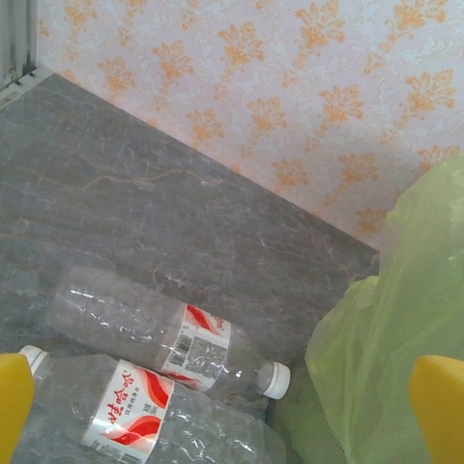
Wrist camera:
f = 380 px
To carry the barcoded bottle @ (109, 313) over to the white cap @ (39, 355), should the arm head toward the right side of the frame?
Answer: no
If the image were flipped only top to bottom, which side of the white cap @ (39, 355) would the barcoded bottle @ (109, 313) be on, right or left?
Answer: right
